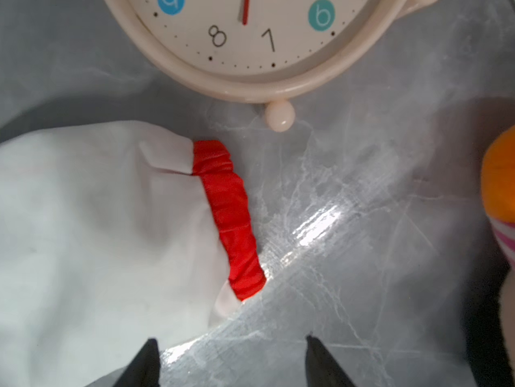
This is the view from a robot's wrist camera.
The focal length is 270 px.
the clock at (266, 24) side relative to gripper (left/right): right
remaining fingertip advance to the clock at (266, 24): 6.0 centimetres
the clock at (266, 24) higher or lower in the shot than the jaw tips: higher
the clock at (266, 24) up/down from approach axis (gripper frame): up by 9.7 centimetres
